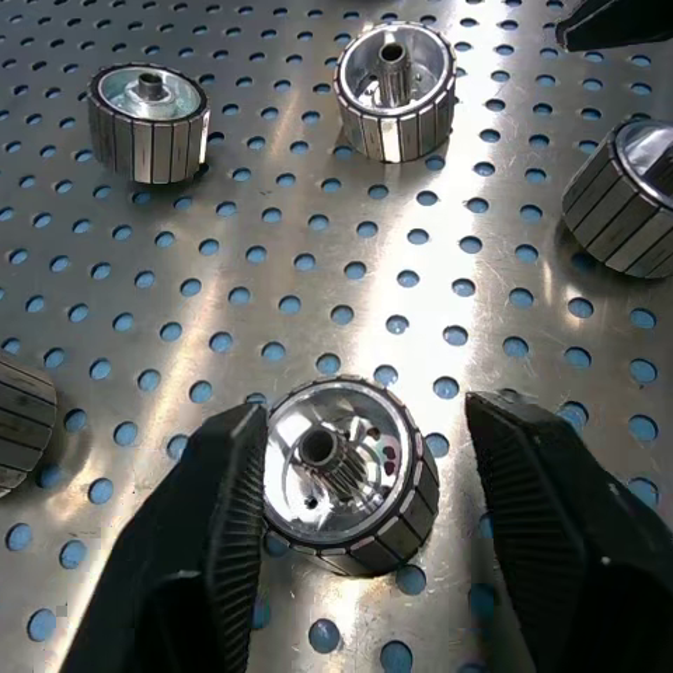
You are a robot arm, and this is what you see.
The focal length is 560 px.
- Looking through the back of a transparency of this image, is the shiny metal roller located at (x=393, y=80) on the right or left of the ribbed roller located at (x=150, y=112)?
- left
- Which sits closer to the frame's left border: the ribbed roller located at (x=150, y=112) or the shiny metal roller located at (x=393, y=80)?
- the ribbed roller
